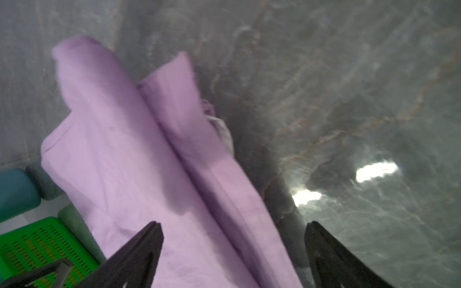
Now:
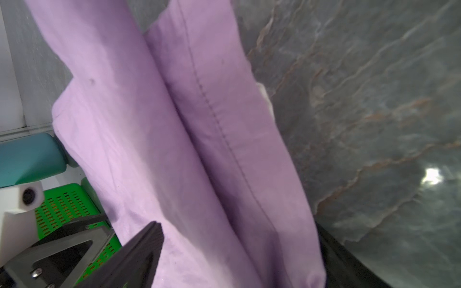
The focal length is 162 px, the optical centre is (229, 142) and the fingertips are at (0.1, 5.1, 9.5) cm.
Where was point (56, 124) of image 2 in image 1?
[47, 156]
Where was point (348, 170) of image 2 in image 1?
[275, 165]
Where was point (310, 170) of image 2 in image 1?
[255, 168]
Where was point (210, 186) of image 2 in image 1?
[193, 186]
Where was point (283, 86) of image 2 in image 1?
[231, 115]
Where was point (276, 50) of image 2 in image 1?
[223, 93]
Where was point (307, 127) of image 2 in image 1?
[248, 140]
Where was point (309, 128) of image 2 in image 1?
[250, 140]
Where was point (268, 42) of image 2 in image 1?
[217, 88]
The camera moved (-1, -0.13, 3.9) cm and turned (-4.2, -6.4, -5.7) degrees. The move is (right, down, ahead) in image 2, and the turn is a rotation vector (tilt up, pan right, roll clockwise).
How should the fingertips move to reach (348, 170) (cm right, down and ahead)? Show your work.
Same point in image 1: (275, 165)
Lens distortion: small
Without the rotation = (275, 165) rotated by (4.2, 6.4, 5.7) degrees = (293, 159)
Disparity in x = 293 - 348 = -55 px
Pixels from centre = 293 - 229 = 64 px
Depth = (focal length * move right - pixels from centre * move ahead) / disparity = (162 * (-1) - 64 * 3.9) / (-55) = (-162 - 249.6) / (-55) = -411.6 / (-55) = 7.5 cm
Right of the camera = (x - centre x) * depth / focal length = (348 - 229) * 7.5 / 162 = 5.5 cm
Down from the camera = (y - centre y) * depth / focal length = (170 - 142) * 7.5 / 162 = 1.3 cm
Offset = (right, down, depth) - fingertips = (5.5, 1.3, 7.5) - (0.1, 5.1, 9.5) = (5.4, -3.8, -2.0) cm
Between the fingers? no
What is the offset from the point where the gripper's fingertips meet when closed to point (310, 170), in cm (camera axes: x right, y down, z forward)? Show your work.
Same point in image 1: (255, 168)
Lens distortion: small
Without the rotation = (255, 168) rotated by (4.2, 6.4, 5.7) degrees = (271, 160)
Disparity in x = 271 - 310 = -39 px
Pixels from centre = 271 - 229 = 42 px
Depth = (focal length * move right - pixels from centre * move ahead) / disparity = (162 * (-1) - 42 * 3.9) / (-39) = (-162 - 163.8) / (-39) = -325.8 / (-39) = 8.4 cm
Right of the camera = (x - centre x) * depth / focal length = (310 - 229) * 8.4 / 162 = 4.2 cm
Down from the camera = (y - centre y) * depth / focal length = (170 - 142) * 8.4 / 162 = 1.5 cm
Offset = (right, down, depth) - fingertips = (4.2, 1.5, 8.4) - (0.1, 5.1, 9.5) = (4.1, -3.6, -1.1) cm
Between the fingers? no
